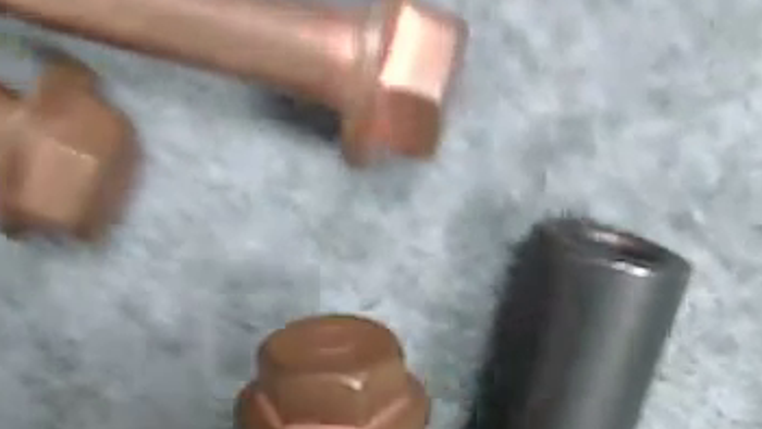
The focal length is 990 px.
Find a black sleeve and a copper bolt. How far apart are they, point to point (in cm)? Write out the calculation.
Black sleeve: at (575, 375), depth ≈ 11.0 cm
Copper bolt: at (334, 419), depth ≈ 10.9 cm
Gap in the image plane ≈ 2.7 cm
Depth gap = 11.0 - 10.9 = 0.1 cm
Distance = √(gap in the image plane² + depth gap²) = √(2.7² + 0.1²) = 2.7 cm
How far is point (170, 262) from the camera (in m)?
0.125
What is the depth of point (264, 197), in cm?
12.0
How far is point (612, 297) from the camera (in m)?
0.106
